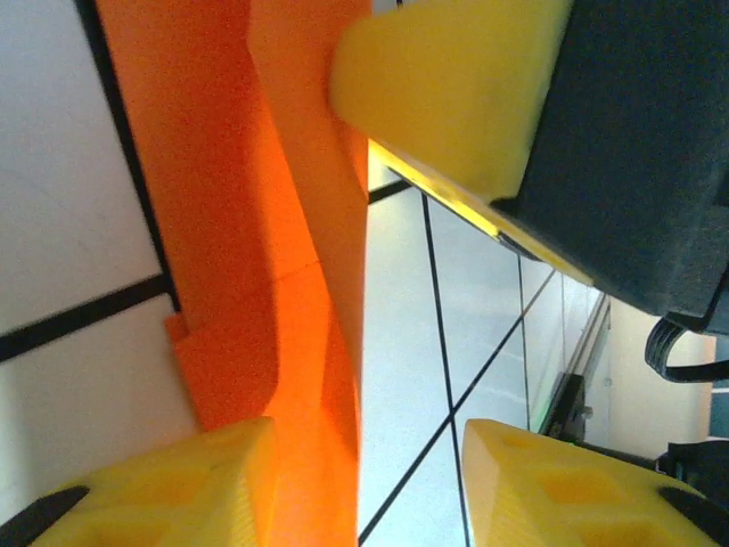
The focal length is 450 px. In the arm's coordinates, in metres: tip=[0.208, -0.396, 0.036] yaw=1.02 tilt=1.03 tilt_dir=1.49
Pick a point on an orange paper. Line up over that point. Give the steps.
Orange paper: at (251, 228)
Going straight down, the gripper lands at: (286, 416)
Gap right in the picture ~ -0.009 m
Gap up in the picture ~ 0.044 m
Picture right, in the arm's axes = (cos(yaw), sin(yaw)) = (cos(1.02), sin(1.02)) = (0.523, 0.852)
Picture up, in the arm's axes = (-sin(yaw), cos(yaw)) = (-0.852, 0.523)
Move = gap right * picture right + gap up * picture up = -0.009 * (0.523, 0.852) + 0.044 * (-0.852, 0.523) = (-0.042, 0.015) m
Goal = tip + move = (0.208, -0.396) + (-0.042, 0.015) = (0.166, -0.381) m
Length of the move = sqrt((-0.042)**2 + 0.015**2) = 0.045 m
Already lined up (within 0.02 m)? 0.045 >= 0.02, so no
